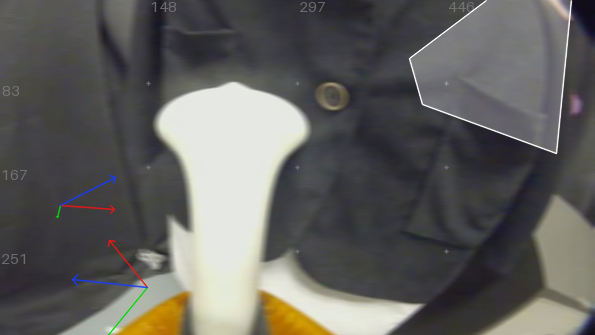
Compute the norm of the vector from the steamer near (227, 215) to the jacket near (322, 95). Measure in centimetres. 12.8 cm
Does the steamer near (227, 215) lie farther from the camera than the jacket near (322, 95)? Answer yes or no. no
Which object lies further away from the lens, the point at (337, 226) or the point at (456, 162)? the point at (337, 226)
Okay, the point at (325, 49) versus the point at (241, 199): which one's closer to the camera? the point at (241, 199)
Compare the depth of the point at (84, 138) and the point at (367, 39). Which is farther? the point at (84, 138)
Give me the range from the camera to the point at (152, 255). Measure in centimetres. 118.4 cm
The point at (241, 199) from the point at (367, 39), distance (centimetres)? 15.8 cm
